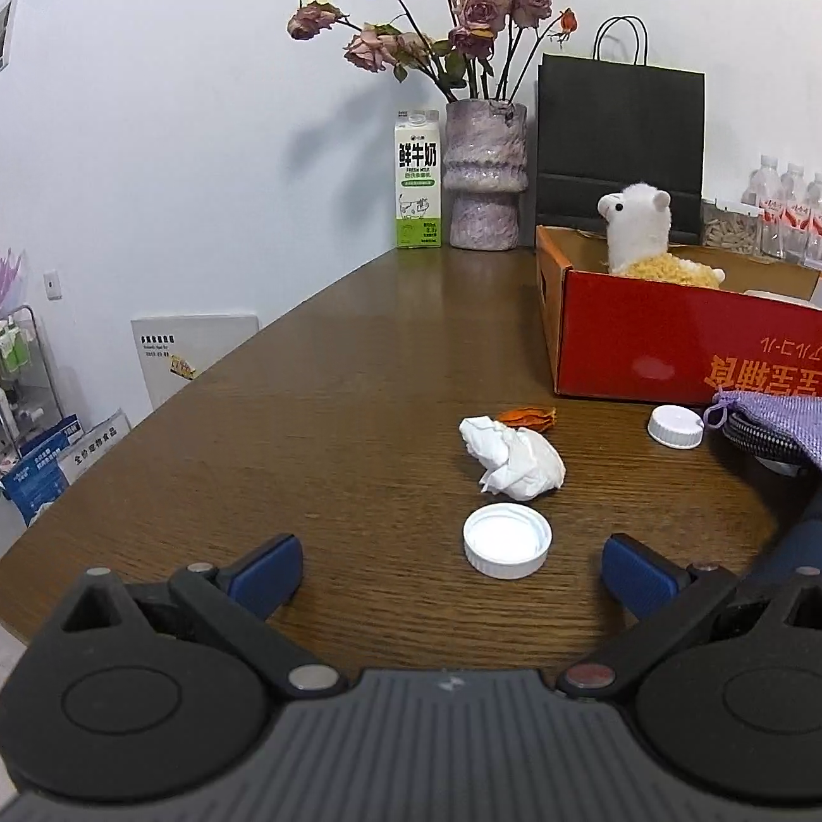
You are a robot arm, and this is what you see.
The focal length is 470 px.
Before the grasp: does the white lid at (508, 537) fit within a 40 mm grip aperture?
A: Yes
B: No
A

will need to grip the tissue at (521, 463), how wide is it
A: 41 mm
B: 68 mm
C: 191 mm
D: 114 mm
A

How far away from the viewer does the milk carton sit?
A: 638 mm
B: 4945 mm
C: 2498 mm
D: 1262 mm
A

